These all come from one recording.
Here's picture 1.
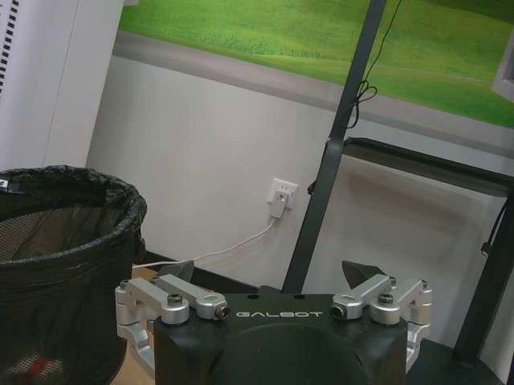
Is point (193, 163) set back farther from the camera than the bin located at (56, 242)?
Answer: Yes.
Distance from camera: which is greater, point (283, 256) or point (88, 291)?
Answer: Point (283, 256).
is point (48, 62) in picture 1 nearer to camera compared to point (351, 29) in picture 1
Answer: Yes.
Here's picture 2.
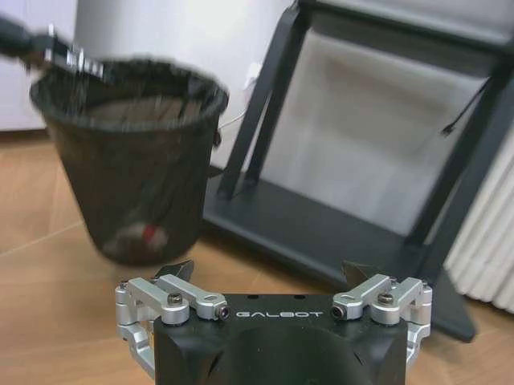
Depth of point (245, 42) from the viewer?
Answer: ~100.1 cm.
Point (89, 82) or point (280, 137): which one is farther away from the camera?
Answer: Point (280, 137).
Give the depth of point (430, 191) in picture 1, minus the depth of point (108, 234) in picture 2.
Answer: 54.0 cm.
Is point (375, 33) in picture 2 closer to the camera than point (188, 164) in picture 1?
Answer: Yes.
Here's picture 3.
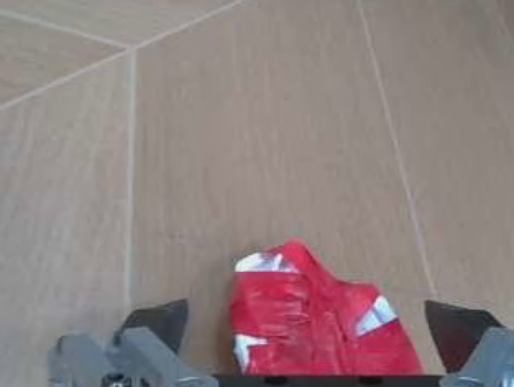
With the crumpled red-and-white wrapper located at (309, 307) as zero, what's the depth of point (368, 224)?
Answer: ~7.0 cm.
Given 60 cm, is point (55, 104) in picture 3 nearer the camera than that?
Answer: Yes.
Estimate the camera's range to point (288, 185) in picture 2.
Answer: ~106.9 cm.
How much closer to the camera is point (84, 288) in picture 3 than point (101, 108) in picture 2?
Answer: 26.4 cm.
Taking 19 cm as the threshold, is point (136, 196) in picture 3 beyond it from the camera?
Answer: Yes.
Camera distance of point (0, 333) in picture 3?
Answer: ~20.0 cm.
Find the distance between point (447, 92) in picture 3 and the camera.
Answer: ~39.2 cm.
